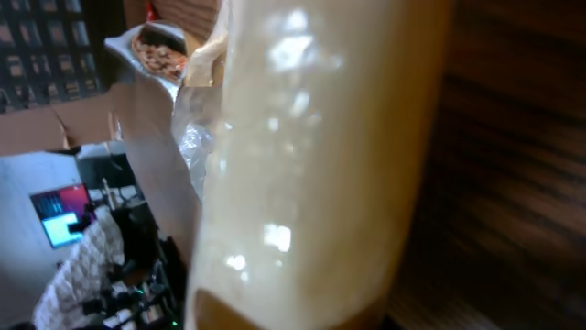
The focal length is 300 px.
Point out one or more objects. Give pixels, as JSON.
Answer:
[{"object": "glossy cream packet", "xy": [311, 165]}]

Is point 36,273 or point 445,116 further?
point 36,273

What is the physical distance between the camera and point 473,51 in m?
0.067

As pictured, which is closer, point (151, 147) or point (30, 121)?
point (151, 147)

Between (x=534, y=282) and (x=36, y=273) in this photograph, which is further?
(x=36, y=273)

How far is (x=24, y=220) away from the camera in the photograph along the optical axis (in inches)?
122.85

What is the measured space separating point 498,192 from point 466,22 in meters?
0.040

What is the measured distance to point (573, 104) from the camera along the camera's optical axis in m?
0.056

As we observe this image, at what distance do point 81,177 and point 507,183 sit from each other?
13.040ft

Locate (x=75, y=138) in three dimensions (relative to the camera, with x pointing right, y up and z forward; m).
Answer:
(-0.533, 0.061, 0.730)

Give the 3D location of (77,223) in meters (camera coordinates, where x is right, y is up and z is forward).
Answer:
(-2.176, -0.608, 3.002)

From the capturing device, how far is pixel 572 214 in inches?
2.33

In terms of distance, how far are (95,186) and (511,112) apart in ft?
12.588

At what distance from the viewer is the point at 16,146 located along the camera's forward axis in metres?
0.662

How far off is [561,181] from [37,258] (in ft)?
13.780

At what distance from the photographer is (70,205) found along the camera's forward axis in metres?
2.935

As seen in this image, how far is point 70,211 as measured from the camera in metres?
2.956

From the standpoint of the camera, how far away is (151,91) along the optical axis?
34.1 cm
